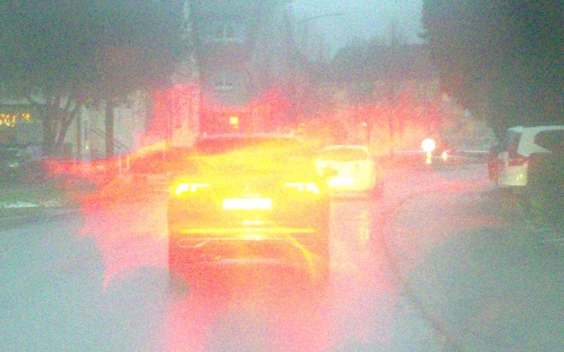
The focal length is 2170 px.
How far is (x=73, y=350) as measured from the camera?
16.3m

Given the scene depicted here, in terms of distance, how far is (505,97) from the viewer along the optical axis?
44.7 metres

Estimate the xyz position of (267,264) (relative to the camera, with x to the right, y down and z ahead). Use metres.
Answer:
(-0.15, 0.94, 23.02)

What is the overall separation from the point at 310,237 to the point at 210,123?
161 centimetres

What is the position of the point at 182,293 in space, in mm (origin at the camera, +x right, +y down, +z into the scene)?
(-1046, 1234, 22872)

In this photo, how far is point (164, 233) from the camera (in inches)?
910

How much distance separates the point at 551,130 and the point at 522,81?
313 cm

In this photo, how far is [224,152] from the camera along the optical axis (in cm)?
2311

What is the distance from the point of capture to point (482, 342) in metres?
16.3

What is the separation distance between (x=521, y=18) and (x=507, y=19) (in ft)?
1.06

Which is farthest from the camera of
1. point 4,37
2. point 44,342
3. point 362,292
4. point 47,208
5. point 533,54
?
point 4,37

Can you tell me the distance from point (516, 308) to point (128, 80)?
175 feet

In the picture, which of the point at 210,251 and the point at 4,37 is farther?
the point at 4,37

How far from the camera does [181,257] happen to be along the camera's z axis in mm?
23106

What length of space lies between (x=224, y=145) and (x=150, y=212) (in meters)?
1.06

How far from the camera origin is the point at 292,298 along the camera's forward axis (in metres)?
23.1

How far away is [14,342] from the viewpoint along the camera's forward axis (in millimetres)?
16564

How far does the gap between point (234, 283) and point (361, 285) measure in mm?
1377

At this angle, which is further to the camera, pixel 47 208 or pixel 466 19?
pixel 47 208

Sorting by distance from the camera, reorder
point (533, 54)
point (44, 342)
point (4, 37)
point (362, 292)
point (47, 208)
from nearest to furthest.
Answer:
1. point (44, 342)
2. point (362, 292)
3. point (533, 54)
4. point (47, 208)
5. point (4, 37)

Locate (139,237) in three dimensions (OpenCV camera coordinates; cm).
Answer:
(-152, 65, 2311)

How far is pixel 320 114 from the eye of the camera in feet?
76.1

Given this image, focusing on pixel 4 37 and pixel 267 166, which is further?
pixel 4 37
